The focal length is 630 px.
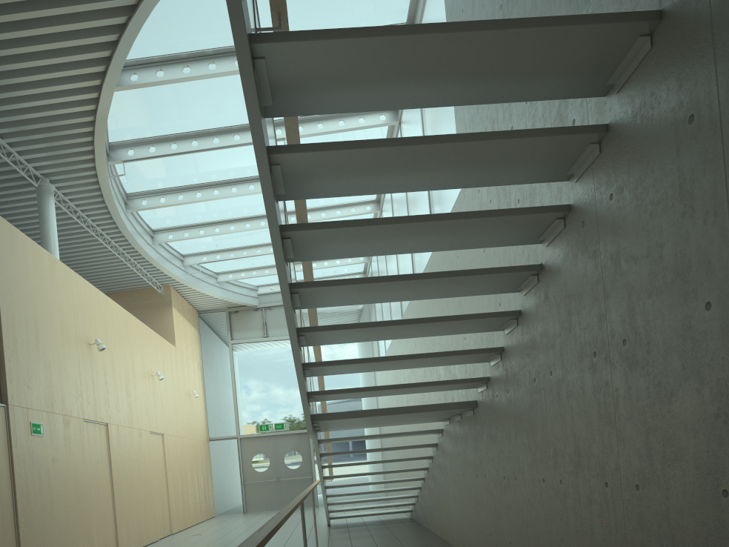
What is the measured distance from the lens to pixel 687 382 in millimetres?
2351

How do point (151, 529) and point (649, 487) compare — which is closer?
point (649, 487)

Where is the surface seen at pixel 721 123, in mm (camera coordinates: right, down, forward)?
(1156, -461, 2272)

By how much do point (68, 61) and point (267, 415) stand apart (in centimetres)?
1154

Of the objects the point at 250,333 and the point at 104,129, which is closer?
the point at 104,129

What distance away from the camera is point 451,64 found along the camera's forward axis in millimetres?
2810

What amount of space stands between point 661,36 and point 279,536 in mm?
8958

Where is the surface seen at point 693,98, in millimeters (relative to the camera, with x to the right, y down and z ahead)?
(1135, -572, 2445)

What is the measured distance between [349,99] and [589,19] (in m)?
0.95

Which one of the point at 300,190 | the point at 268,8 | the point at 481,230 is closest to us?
the point at 300,190

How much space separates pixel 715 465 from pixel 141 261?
12280 mm

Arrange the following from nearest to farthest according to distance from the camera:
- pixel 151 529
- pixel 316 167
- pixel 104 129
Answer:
pixel 316 167 → pixel 104 129 → pixel 151 529

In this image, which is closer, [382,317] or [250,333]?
[382,317]

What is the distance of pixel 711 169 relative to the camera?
230cm

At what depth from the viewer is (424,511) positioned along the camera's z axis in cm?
917

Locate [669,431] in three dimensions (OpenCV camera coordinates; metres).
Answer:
(1.22, 0.61, 2.45)

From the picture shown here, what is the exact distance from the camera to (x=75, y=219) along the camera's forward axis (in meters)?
10.1

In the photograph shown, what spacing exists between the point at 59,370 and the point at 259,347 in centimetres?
971

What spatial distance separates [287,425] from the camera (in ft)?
55.5

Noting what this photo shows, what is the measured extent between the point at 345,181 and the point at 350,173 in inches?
3.4

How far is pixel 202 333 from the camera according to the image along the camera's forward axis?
57.8 feet

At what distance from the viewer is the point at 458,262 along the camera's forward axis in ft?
20.6

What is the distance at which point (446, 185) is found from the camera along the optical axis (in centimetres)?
347
